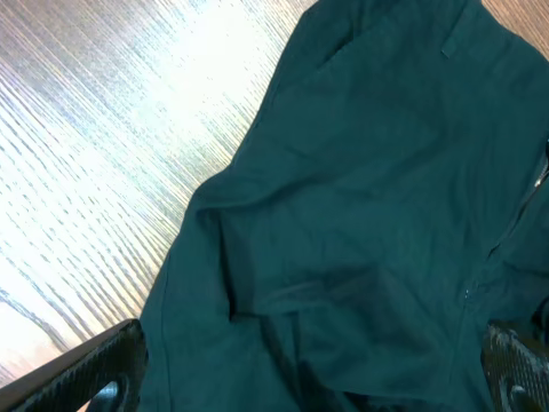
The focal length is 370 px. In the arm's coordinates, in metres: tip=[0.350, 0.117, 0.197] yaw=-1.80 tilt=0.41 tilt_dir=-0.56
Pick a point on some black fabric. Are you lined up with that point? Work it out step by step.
Black fabric: pixel (376, 236)
Spot straight below the gripper: (281, 230)
Offset right in the image ≈ 0.079 m
Offset up in the image ≈ -0.006 m
Image right, in the arm's axes = (cos(yaw), sin(yaw)) = (cos(-1.80), sin(-1.80)) = (-0.227, -0.974)
Image up, in the arm's axes = (-sin(yaw), cos(yaw)) = (0.974, -0.227)
Move = offset right × image right + offset up × image up = 0.079 × (-0.227, -0.974) + (-0.006) × (0.974, -0.227) = (-0.024, -0.076) m
Goal = tip + move = (0.350, 0.117) + (-0.024, -0.076) = (0.326, 0.041) m
Distance to move = √((-0.024)² + (-0.076)²) = 0.080 m
Lined up (within 0.02 m)? 0.080 ≥ 0.02, so no
